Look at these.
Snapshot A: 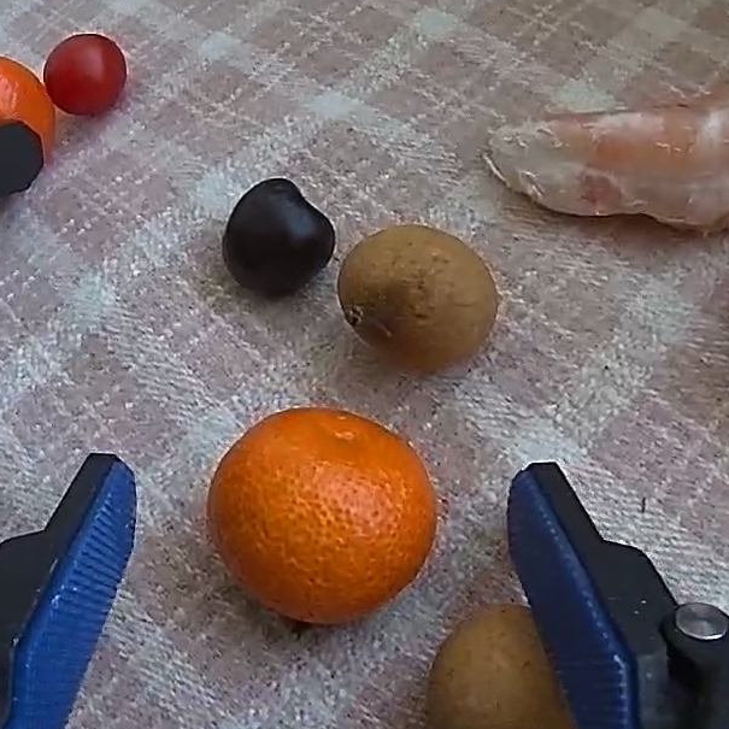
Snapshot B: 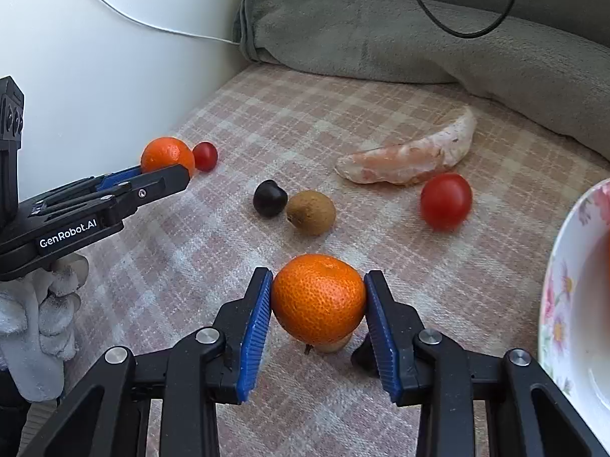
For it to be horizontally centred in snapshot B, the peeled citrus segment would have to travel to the left.
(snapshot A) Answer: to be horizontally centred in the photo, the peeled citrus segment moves left.
